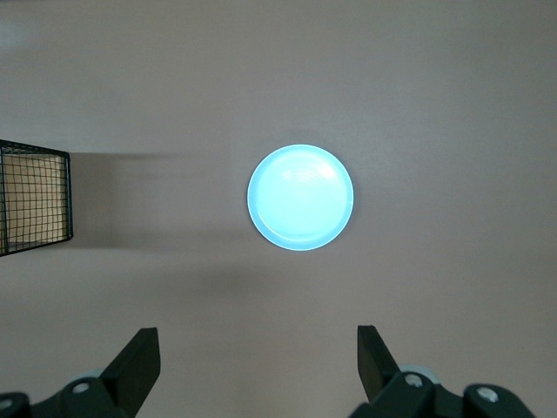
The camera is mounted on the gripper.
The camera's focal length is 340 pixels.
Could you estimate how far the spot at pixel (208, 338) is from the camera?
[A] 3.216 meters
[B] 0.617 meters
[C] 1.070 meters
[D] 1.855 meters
[B] 0.617 meters
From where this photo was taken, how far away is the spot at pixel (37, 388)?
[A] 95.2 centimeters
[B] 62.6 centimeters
[B] 62.6 centimeters
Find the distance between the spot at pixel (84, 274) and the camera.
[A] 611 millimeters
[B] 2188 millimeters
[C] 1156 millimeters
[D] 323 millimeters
[A] 611 millimeters
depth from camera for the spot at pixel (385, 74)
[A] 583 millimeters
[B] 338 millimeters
[A] 583 millimeters
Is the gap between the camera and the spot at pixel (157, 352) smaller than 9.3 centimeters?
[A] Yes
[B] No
[B] No
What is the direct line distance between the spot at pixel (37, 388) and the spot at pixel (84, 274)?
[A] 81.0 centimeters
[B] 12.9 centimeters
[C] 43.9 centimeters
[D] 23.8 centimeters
[D] 23.8 centimeters
